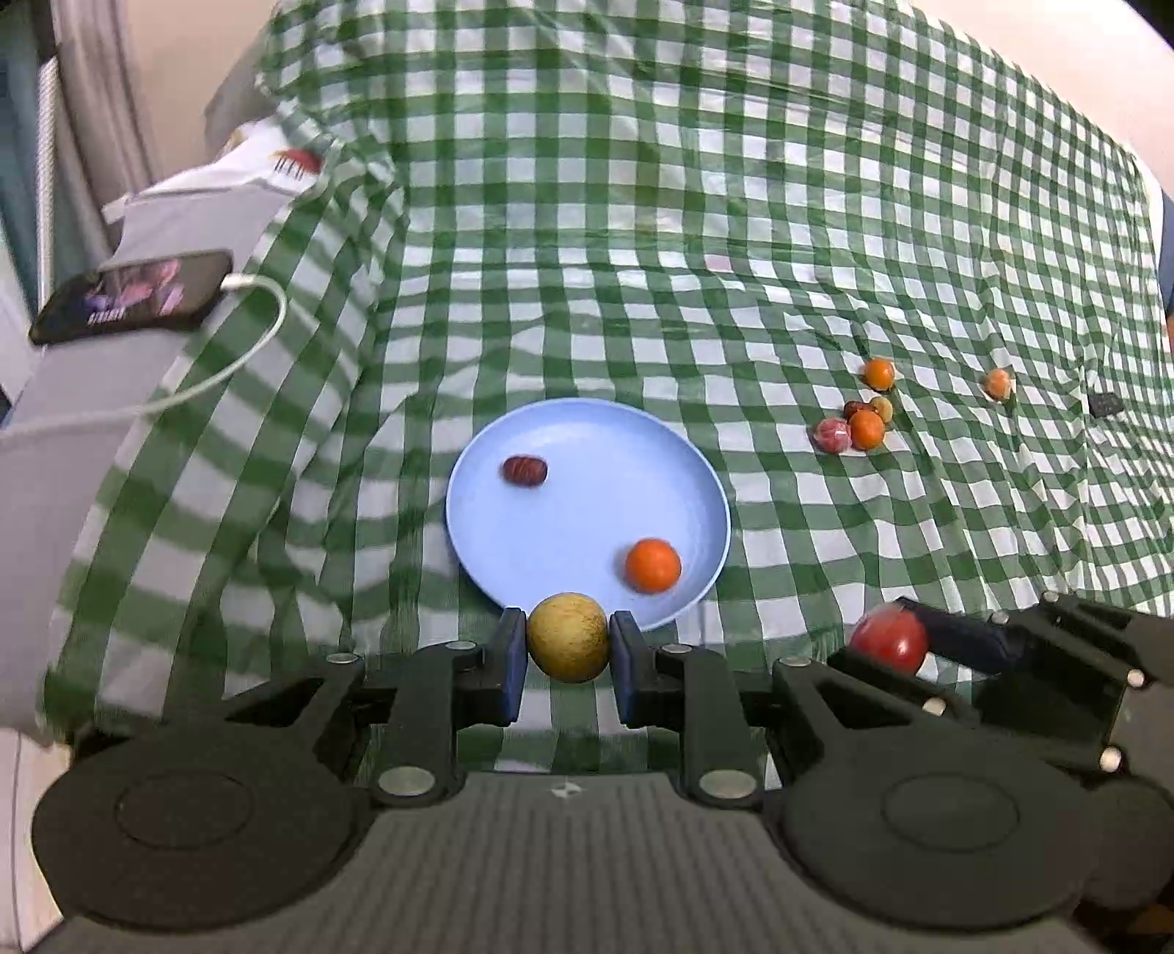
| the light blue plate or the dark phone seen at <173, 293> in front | the dark phone |
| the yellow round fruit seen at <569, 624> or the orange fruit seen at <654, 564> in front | the yellow round fruit |
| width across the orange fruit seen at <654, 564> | 1.4 inches |
